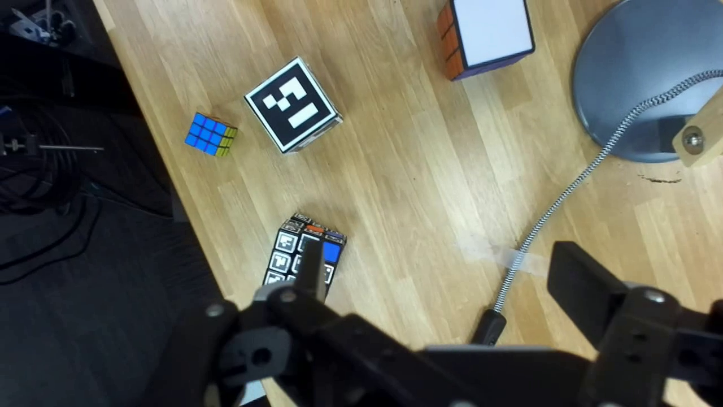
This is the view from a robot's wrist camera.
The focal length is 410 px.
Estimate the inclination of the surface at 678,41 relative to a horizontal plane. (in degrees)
Approximately 1 degree
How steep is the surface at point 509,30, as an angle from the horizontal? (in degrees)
Approximately 6 degrees
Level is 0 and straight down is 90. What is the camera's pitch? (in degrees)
Approximately 82 degrees
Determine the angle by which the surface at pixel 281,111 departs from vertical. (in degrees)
Approximately 89 degrees
